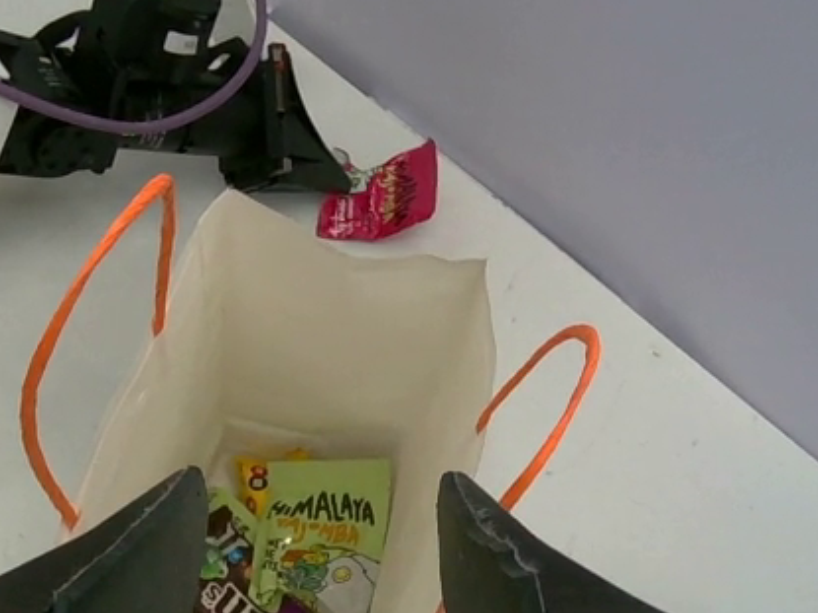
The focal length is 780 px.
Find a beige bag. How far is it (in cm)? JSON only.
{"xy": [294, 341], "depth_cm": 37.8}
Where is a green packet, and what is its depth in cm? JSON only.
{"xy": [324, 525], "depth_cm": 46.1}
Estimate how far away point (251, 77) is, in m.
0.55
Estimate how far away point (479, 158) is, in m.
0.69
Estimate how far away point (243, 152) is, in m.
0.58
